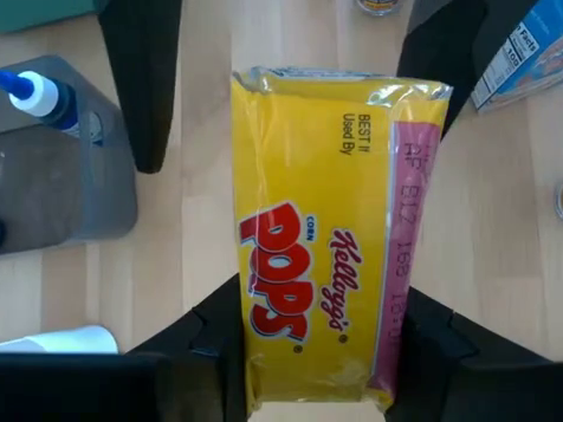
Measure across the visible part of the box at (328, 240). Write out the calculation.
Physical size ≈ 3.3 cm
Opposite edges: (238, 240), (415, 240)
Size in the image = 415 - 238 = 177 px
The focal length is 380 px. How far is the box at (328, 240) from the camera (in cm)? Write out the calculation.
Distance from the camera = focal length * physical size / size in the image = 380 * 3.3 / 177 = 7.1 cm
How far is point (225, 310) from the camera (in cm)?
7.5
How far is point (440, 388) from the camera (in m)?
0.060
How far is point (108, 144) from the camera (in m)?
0.308
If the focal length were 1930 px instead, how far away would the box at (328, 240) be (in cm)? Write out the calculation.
Distance from the camera = focal length * physical size / size in the image = 1930 * 3.3 / 177 = 36.0 cm
